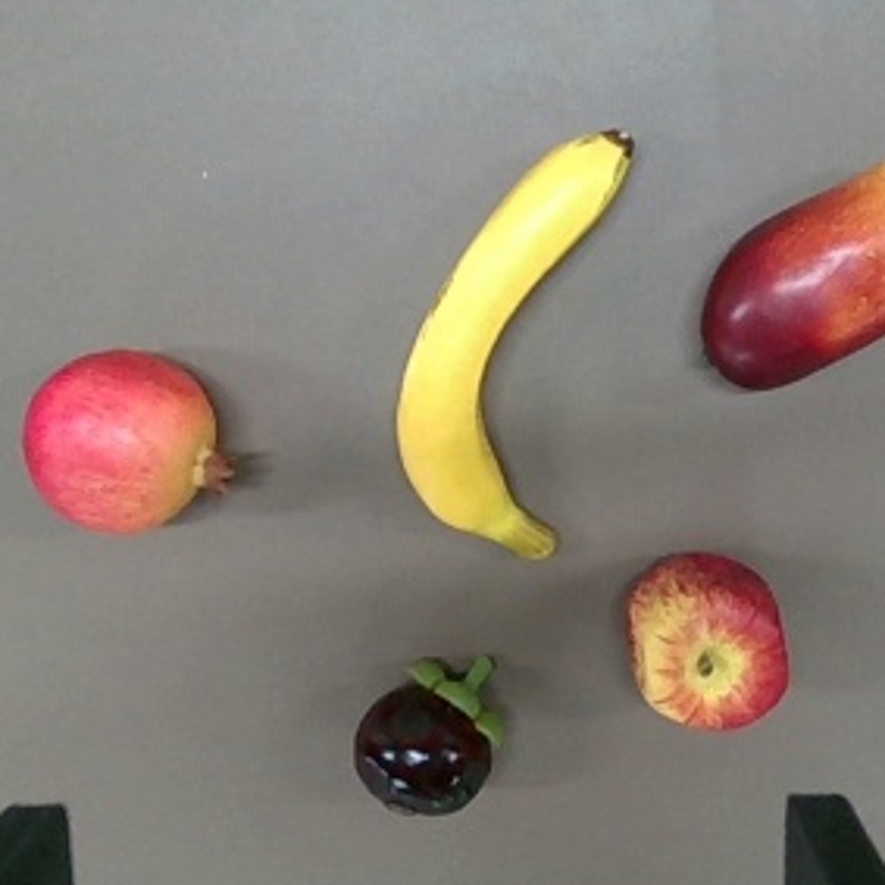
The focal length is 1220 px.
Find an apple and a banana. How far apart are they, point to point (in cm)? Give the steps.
Apple: pixel (708, 645), depth ≈ 49.8 cm
Banana: pixel (451, 364), depth ≈ 50.6 cm
Offset across the image ≈ 15.7 cm
Depth offset = 50.6 − 49.8 = 0.8 cm
Straight-line distance = √(offset across the image² + depth offset²) = √(15.7² + 0.8²) = 15.7 cm
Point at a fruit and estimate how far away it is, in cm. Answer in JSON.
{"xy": [423, 752], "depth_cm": 52.3}
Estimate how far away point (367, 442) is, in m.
0.553
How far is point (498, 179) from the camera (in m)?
0.530
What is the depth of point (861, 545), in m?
0.552
